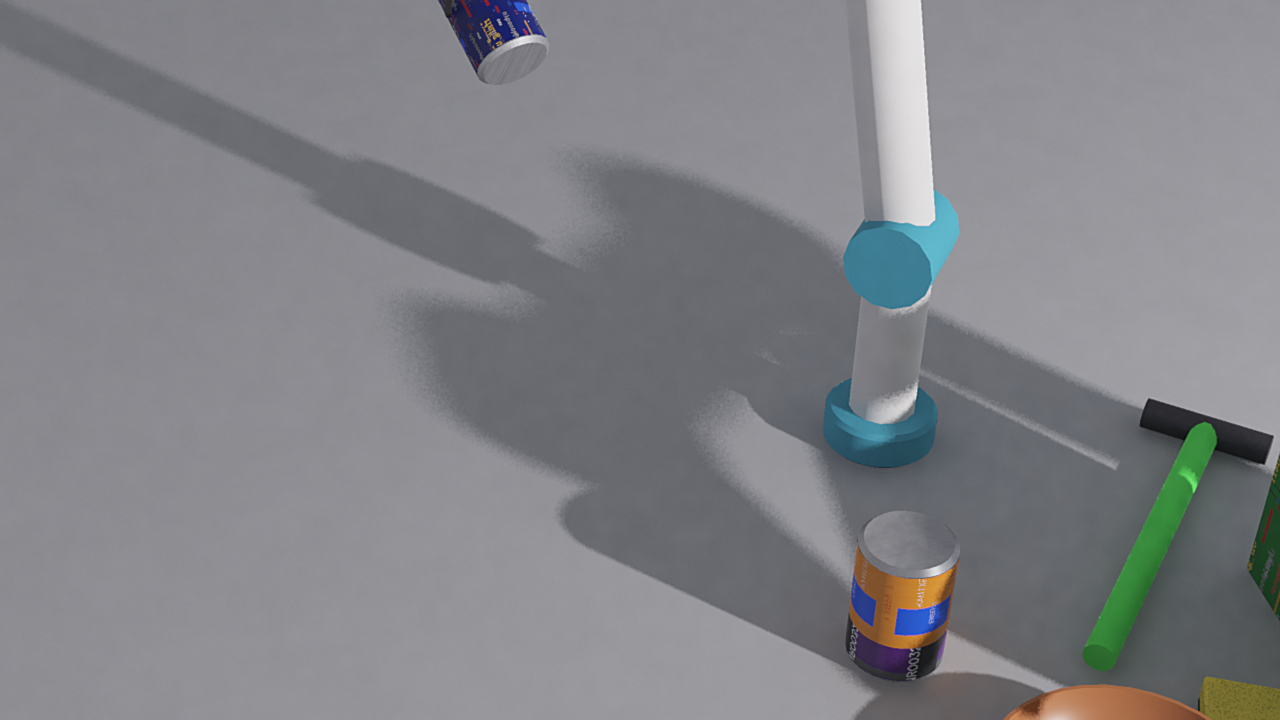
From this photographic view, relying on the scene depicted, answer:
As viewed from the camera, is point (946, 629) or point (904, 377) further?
point (904, 377)

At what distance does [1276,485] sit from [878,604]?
1.126 ft

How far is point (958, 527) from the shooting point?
1504 millimetres

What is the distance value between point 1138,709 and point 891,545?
0.207m

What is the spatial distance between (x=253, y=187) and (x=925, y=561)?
0.943m

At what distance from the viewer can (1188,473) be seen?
1531 millimetres

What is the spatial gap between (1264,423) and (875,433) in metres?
0.370

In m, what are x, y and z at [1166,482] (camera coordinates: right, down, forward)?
(0.441, 0.103, 1.528)

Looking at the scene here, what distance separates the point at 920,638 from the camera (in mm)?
1327

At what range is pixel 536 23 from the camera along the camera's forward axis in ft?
4.970

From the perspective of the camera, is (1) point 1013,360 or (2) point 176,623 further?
(1) point 1013,360

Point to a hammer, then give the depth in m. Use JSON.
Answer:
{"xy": [1166, 515], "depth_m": 1.484}

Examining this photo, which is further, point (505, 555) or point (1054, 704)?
point (505, 555)

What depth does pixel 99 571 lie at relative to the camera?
4.702 ft

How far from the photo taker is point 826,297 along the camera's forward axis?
70.39 inches

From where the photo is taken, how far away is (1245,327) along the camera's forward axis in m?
1.763

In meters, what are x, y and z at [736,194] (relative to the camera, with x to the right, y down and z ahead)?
(0.103, -0.177, 1.951)

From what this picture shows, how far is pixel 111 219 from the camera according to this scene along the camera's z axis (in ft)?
6.152
